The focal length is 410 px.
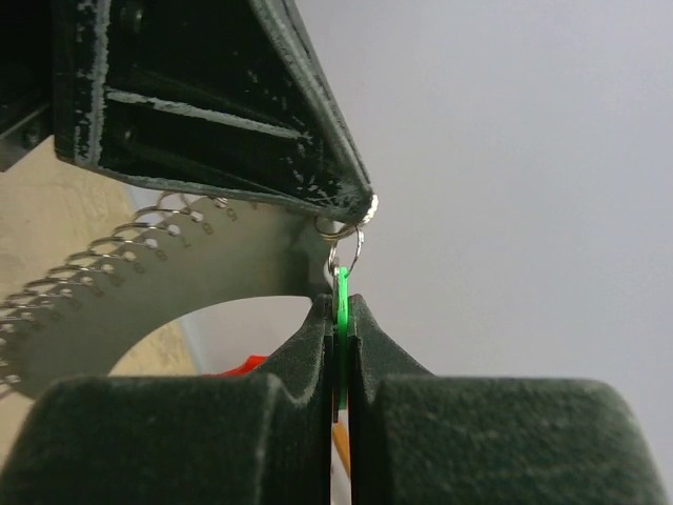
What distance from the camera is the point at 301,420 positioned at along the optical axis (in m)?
0.047

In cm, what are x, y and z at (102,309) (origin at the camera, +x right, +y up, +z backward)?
(-9.7, -2.1, -16.4)

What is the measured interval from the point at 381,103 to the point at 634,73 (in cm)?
32.7

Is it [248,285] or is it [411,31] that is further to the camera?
[411,31]

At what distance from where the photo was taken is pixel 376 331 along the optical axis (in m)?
0.106

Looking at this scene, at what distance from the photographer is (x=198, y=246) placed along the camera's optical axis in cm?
15.0

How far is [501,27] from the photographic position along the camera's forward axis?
1.822ft

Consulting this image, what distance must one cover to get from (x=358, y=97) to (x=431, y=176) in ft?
0.541

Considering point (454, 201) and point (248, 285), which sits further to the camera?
point (454, 201)

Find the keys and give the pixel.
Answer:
(342, 286)

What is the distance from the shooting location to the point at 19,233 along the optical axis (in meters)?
0.526

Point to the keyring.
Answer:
(346, 247)

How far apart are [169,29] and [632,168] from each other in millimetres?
601

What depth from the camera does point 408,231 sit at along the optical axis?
0.623m

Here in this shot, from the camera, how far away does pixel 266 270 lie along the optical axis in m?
0.155

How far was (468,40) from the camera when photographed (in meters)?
0.570

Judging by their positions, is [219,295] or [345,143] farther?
[219,295]

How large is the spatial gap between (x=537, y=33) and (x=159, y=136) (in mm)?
594

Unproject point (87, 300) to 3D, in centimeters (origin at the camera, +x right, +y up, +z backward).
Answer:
(-10.2, -1.7, -16.2)
